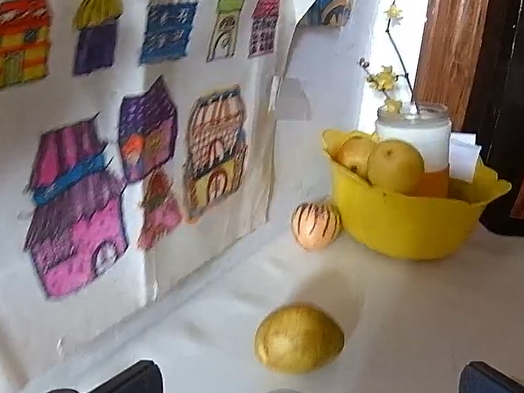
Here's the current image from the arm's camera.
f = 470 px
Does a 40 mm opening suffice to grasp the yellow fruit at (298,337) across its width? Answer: no
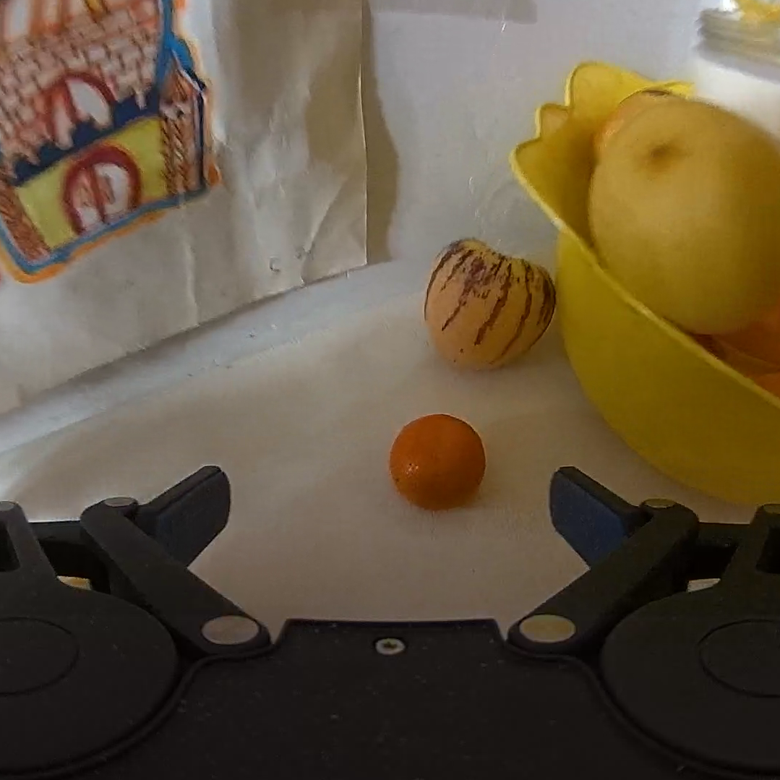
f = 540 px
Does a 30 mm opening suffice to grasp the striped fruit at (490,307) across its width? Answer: no
